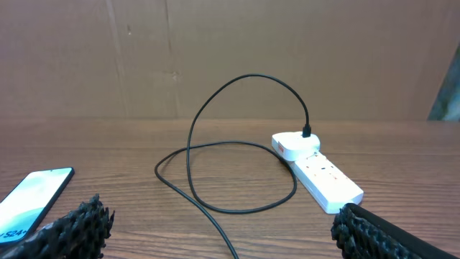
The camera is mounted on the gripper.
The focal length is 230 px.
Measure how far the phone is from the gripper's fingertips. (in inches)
15.6
